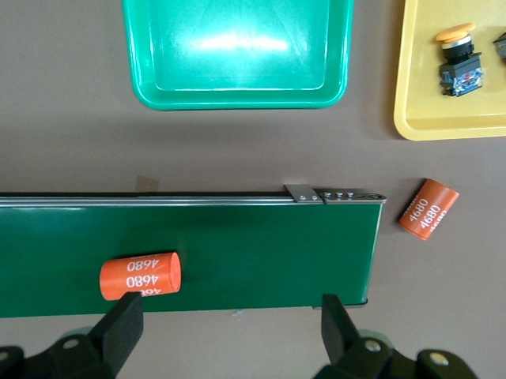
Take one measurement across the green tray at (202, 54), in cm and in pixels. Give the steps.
Real span ≈ 25.1 cm
Edges: (130, 55), (349, 55)
Apparent span = 349 − 130 = 219 px
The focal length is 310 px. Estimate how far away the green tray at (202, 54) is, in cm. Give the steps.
Distance = focal length × real span ÷ apparent span = 310 × 25.1 ÷ 219 = 35.5 cm
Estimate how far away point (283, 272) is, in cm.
39.4
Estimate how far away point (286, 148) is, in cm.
41.0
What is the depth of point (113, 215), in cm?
34.9
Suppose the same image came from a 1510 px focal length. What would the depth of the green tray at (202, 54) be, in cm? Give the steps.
Distance = focal length × real span ÷ apparent span = 1510 × 25.1 ÷ 219 = 173.1 cm
